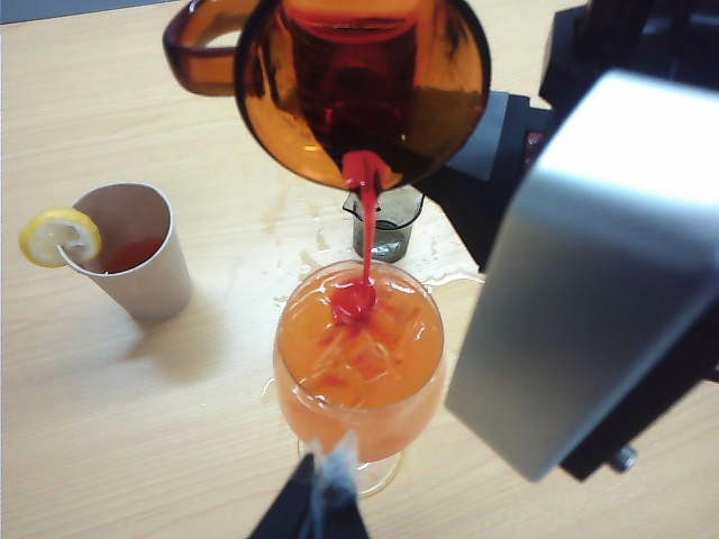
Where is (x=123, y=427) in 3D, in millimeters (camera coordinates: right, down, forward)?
(-175, 112, 365)

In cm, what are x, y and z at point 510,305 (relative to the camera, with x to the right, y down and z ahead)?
(1.9, 0.5, 6.8)

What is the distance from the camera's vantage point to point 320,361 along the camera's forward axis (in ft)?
0.631

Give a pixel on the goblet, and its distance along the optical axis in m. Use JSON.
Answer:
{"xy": [360, 359], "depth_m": 0.193}

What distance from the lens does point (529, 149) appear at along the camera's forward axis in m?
0.160

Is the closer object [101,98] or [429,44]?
[429,44]

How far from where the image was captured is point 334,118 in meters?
0.139

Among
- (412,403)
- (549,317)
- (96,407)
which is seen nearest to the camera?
(549,317)

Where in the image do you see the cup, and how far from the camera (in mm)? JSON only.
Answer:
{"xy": [360, 79], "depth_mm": 133}

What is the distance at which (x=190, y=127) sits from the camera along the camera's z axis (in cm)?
51.4

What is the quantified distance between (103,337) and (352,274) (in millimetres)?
280

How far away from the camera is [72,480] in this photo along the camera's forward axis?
34.6cm

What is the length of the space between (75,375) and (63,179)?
197 mm

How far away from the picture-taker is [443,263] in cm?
44.7

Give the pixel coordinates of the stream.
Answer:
(365, 225)

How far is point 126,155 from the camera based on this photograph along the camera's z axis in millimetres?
491

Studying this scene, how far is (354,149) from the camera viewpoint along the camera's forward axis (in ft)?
0.467

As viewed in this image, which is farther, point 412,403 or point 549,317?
point 412,403

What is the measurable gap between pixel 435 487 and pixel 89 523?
230 millimetres

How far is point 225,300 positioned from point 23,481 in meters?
0.182
